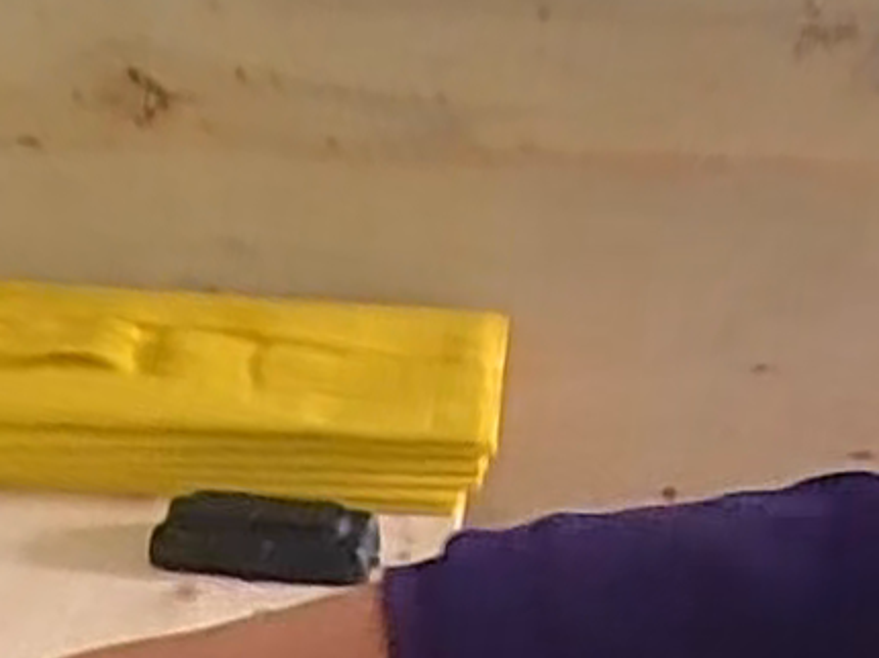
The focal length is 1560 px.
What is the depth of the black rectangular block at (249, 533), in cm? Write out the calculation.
Opposite edges: (152, 530), (380, 552)
Physical size ≈ 11.3 cm
Size in pixels = √((380 − 152)² + (552 − 530)²) = 229 px
Distance = focal length × physical size ÷ size in pixels = 1560 × 11.3 ÷ 229 = 77.0 cm
